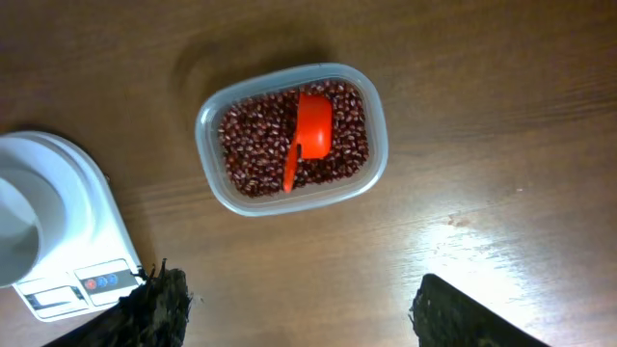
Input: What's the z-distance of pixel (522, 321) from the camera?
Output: Approximately 37.8 cm.
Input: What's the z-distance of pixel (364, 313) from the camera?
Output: Approximately 38.3 cm.
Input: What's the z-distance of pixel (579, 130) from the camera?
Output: Approximately 32.7 cm.
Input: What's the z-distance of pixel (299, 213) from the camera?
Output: Approximately 35.9 cm.
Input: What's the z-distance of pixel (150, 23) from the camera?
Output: Approximately 32.2 cm.
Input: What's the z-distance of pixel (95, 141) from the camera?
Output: Approximately 35.0 cm.
